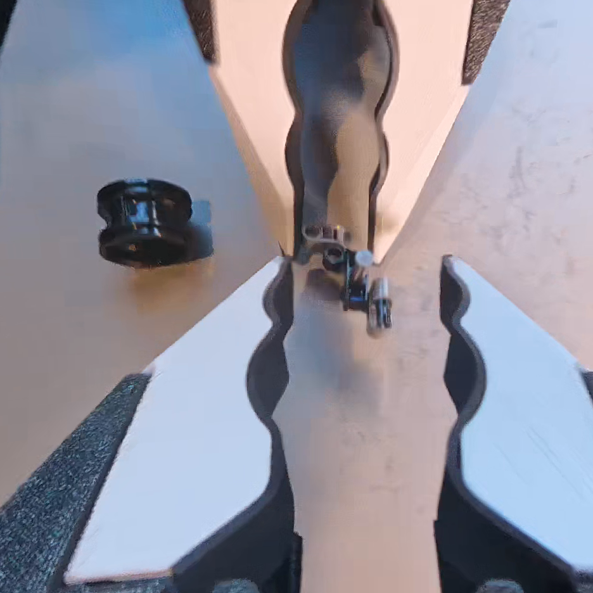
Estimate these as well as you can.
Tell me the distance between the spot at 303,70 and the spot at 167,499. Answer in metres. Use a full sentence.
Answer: The real-world distance between the spot at 303,70 and the spot at 167,499 is approximately 0.188 metres.
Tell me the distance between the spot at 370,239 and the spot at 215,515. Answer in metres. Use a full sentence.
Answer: The real-world distance between the spot at 370,239 and the spot at 215,515 is approximately 0.119 metres.
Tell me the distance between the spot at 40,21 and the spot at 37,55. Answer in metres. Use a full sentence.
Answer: The real-world distance between the spot at 40,21 and the spot at 37,55 is approximately 0.016 metres.
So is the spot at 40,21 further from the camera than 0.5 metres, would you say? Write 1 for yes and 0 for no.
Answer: 0
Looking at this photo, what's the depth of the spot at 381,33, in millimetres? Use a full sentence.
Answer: In this image, the depth of the spot at 381,33 is roughly 217 millimetres.
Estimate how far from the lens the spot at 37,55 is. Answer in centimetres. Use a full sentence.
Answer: The distance from the camera to the spot at 37,55 is 23.0 centimetres.
